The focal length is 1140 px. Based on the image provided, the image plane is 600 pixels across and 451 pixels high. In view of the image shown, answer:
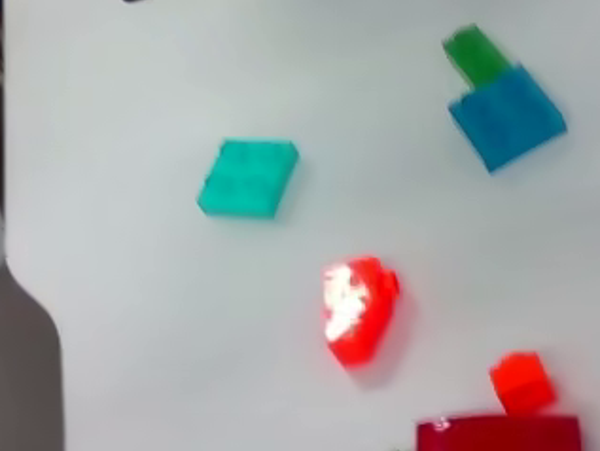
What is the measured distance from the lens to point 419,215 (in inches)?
16.00

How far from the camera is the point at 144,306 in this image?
0.433 metres

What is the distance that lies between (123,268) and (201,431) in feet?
0.287

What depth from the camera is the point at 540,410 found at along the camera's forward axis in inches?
13.54

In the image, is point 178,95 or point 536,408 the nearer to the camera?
point 536,408

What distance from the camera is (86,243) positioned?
466 mm

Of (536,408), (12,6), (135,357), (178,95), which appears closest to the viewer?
(536,408)

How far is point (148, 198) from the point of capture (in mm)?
467

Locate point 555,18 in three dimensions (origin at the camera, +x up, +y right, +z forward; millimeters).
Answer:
(79, 98, 436)

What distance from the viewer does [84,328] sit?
43.8 centimetres

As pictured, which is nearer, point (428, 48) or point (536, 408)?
point (536, 408)

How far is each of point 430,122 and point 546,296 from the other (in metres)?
0.093

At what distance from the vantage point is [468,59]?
0.428 metres

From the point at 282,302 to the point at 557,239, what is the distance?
0.322 feet

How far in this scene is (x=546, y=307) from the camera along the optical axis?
0.364 meters

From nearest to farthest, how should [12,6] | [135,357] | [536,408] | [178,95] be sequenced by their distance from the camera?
[536,408], [135,357], [178,95], [12,6]

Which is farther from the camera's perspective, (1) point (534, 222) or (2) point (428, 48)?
(2) point (428, 48)

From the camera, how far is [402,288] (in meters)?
0.390

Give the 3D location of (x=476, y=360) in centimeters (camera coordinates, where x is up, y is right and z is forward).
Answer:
(-4.2, 5.5, 36.3)

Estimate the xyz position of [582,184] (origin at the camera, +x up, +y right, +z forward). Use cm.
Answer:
(1.4, 9.5, 38.6)

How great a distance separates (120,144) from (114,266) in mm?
66

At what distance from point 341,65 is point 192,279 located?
0.361ft

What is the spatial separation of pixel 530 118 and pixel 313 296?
0.098 metres
